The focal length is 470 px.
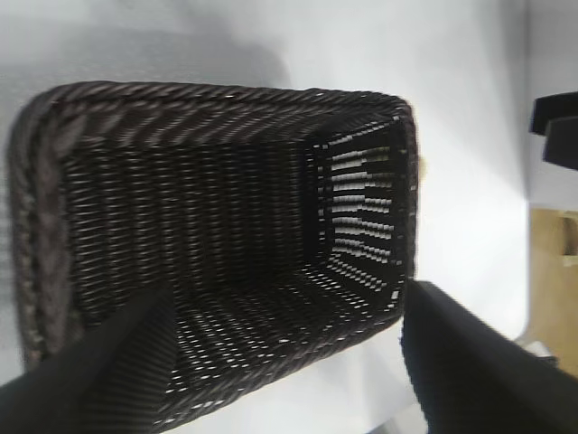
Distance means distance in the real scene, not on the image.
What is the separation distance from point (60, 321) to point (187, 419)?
0.09m

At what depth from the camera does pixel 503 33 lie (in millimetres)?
613

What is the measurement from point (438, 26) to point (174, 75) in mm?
329

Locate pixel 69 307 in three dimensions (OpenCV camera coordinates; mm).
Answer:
(-139, 64, 290)

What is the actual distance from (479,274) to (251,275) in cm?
37.6

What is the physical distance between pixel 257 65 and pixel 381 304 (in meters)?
0.22

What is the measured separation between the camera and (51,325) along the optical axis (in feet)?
0.71

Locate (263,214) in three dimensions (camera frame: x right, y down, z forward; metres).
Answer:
(-0.026, 0.008, 0.389)

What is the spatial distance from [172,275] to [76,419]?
0.955 ft

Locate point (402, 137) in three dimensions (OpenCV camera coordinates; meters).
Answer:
(0.081, -0.050, 0.351)

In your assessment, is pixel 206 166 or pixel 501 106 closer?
pixel 206 166

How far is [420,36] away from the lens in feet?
1.68

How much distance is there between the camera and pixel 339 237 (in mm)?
414

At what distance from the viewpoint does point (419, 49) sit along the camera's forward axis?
1.684 ft

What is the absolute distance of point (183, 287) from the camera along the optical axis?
0.35 metres

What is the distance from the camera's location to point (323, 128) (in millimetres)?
378

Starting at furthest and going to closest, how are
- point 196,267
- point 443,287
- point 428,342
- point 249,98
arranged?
1. point 443,287
2. point 196,267
3. point 249,98
4. point 428,342

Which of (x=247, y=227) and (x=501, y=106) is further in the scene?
(x=501, y=106)

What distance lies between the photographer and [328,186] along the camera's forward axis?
415mm

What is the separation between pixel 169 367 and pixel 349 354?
0.41m

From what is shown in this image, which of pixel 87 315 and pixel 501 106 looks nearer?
pixel 87 315

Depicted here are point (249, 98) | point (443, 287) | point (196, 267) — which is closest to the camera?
point (249, 98)

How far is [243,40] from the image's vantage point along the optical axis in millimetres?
380
